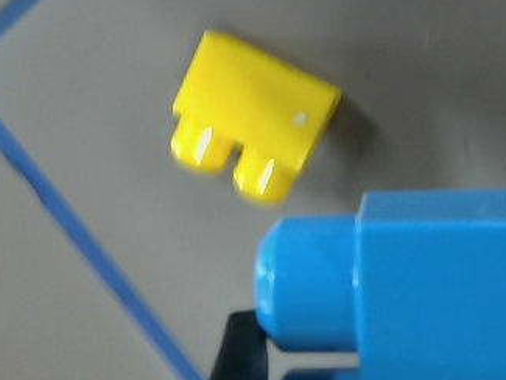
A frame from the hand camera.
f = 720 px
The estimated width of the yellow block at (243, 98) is 65 mm.
